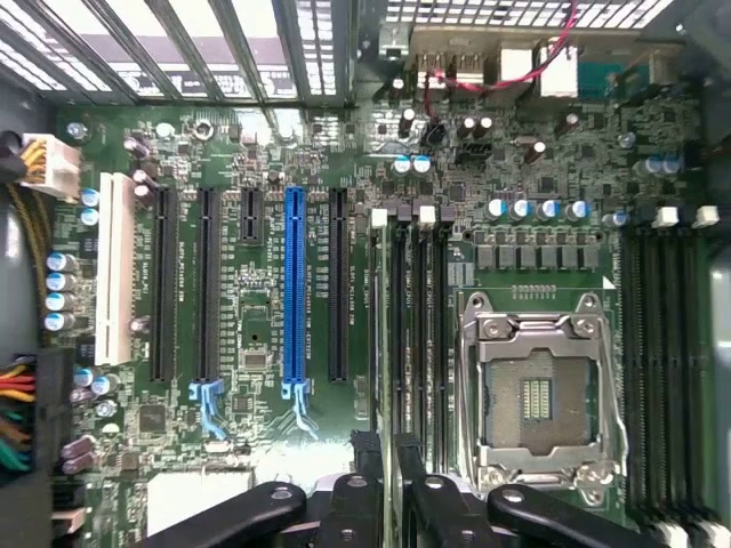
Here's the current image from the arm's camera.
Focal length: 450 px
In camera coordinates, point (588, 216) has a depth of 9 inches.
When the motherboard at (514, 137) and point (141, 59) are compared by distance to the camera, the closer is point (141, 59).
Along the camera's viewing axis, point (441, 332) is 9 inches out.
